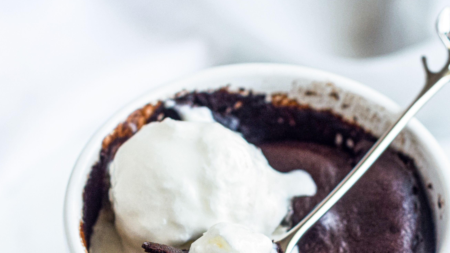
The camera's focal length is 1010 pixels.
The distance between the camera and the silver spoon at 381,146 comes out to 21.9 cm.
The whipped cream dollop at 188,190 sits 21.0 cm from the camera.
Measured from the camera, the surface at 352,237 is 21.8 cm away.
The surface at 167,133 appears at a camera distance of 21.2 cm.
